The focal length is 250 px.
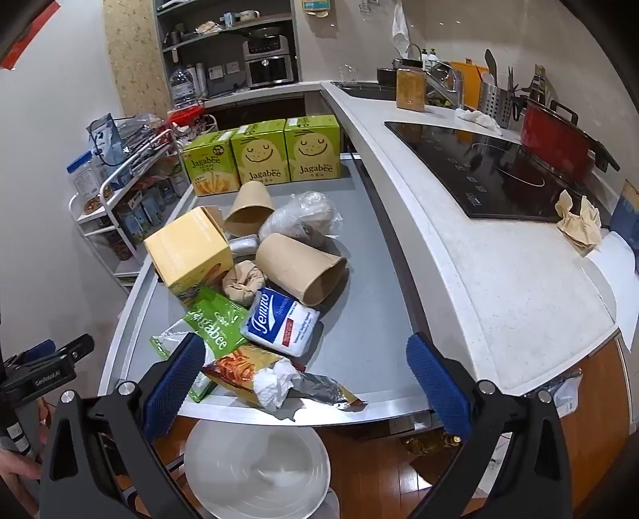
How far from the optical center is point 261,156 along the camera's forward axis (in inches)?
17.11

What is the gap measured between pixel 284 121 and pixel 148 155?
23.17 inches

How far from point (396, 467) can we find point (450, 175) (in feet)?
3.025

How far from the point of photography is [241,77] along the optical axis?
1191 millimetres

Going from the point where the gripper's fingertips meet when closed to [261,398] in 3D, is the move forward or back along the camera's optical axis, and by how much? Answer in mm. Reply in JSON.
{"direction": "forward", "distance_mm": 41}

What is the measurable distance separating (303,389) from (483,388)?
6.09 inches

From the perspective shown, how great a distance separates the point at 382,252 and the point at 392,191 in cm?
11.5

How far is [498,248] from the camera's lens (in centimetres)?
15.9

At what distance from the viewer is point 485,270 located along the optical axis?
0.479 feet

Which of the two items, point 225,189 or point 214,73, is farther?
point 214,73

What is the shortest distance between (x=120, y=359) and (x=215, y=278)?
0.578 feet

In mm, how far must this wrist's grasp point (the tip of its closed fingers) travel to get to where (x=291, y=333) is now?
105

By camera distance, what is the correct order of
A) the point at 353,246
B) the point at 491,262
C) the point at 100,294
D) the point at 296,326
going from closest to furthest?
the point at 491,262, the point at 296,326, the point at 353,246, the point at 100,294

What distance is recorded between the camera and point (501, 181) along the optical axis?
0.744ft

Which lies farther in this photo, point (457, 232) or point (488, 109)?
point (488, 109)

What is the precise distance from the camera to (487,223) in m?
0.180

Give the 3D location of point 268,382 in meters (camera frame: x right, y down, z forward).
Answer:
(-0.029, 0.086, 0.170)

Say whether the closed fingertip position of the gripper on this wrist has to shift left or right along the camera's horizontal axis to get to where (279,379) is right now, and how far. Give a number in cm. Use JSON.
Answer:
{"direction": "left", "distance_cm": 2.3}

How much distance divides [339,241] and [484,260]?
0.220 metres

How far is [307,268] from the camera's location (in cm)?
25.6

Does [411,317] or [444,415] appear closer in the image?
[444,415]

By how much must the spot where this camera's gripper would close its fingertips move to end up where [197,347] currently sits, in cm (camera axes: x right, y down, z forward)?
(-5.0, -0.1, -3.1)

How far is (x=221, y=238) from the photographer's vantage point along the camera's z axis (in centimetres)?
26.6

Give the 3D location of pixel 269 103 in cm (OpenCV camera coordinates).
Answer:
(-21.9, -96.0, 118.2)

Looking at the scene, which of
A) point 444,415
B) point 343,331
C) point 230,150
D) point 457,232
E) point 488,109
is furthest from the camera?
point 488,109

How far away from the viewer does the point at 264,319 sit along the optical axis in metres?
0.233

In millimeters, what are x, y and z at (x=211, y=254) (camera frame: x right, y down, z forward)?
(-105, -16, 256)
